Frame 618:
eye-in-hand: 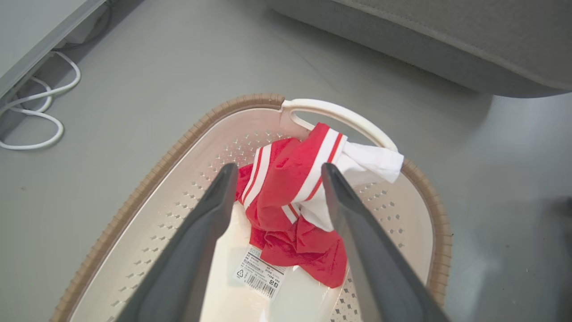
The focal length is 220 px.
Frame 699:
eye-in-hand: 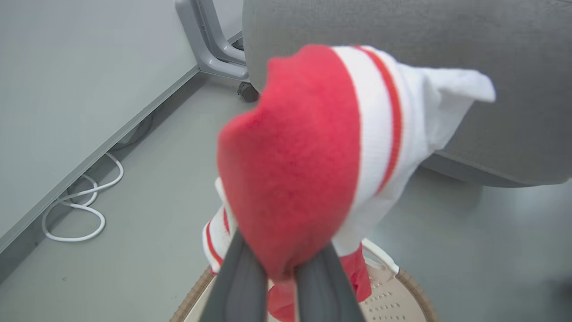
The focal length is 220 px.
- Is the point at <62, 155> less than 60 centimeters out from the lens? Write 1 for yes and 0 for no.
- 1
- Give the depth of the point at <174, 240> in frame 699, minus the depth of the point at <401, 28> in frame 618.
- 11.2 centimeters
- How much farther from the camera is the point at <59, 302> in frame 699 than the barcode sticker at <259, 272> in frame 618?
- 6.5 centimeters
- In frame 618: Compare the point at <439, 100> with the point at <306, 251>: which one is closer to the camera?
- the point at <306, 251>
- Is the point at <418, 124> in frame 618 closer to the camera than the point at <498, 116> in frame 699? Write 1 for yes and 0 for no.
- 0
